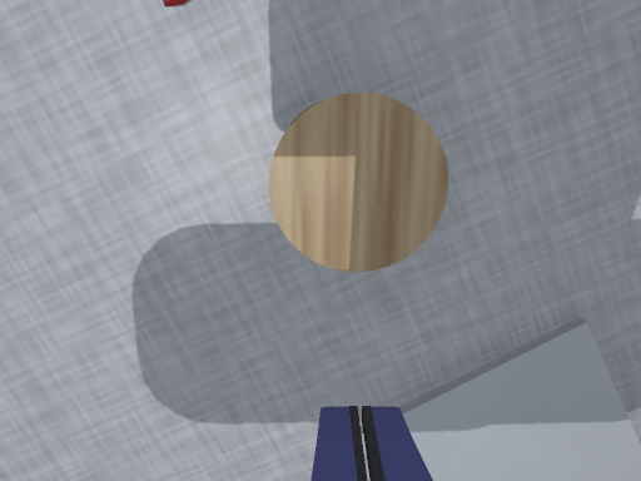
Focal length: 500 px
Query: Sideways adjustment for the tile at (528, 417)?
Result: Right: 0.072 m
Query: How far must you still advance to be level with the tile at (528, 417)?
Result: 0.062 m
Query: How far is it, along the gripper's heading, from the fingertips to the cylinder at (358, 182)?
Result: 0.010 m
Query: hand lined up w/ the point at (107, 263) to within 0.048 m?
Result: Nope
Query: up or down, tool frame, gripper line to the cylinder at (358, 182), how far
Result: Up: 0.056 m
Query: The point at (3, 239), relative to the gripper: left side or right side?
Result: Left
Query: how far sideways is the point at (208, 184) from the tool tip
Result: Left: 0.048 m
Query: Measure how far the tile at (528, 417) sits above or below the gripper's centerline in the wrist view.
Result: Down: 0.042 m
